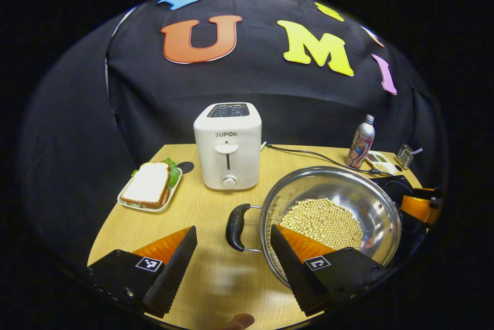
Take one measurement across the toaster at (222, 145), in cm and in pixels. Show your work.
Physical span ~ 10.6 cm
Edge pixels: (197, 145), (260, 145)
Span in the image = 260 - 197 = 63 px
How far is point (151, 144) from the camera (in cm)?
58.8
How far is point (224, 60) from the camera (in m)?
0.387
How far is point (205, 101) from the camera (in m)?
0.493
